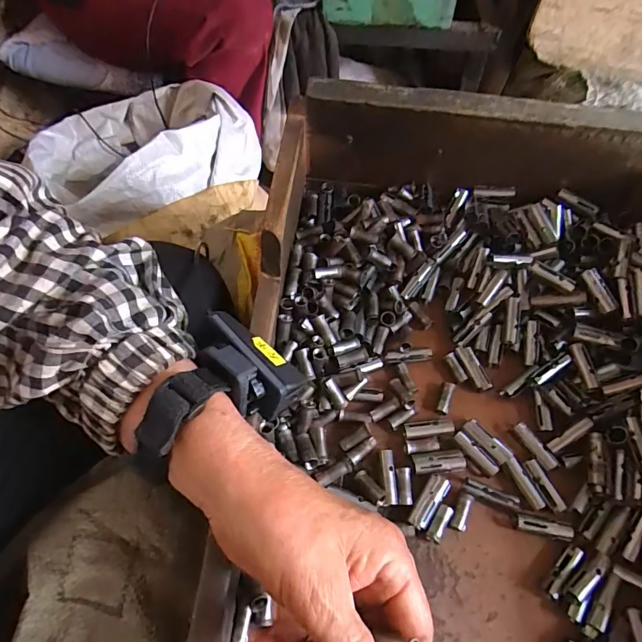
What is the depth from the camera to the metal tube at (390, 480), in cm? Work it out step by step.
Edges: (385, 449), (392, 505)
Real size parallel to the image plane ≈ 4.0 cm
Apparent size = √((392 - 385)² + (505 - 449)²) = 56 px
Focal length ≈ 440 px
Distance from the camera = focal length × real size / apparent size = 440 × 4.0 / 56 = 31.4 cm
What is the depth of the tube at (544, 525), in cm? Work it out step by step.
Edges: (515, 520), (574, 534)
Real size parallel to the image plane ≈ 4.1 cm
Apparent size = √((574 - 515)² + (534 - 520)²) = 61 px
Distance from the camera = focal length × real size / apparent size = 440 × 4.1 / 61 = 29.6 cm
